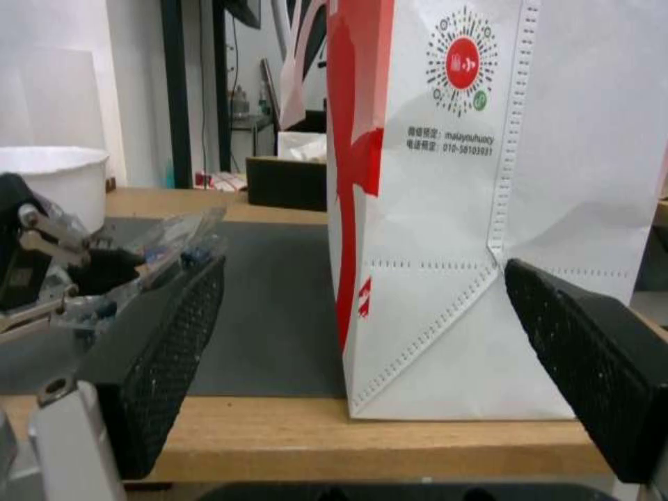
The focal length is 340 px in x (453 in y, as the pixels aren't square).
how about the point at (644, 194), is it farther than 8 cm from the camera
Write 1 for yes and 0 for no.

1

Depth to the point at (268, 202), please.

73.4 cm

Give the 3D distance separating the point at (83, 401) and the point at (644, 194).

26.0 cm

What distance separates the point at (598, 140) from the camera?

18.3 cm

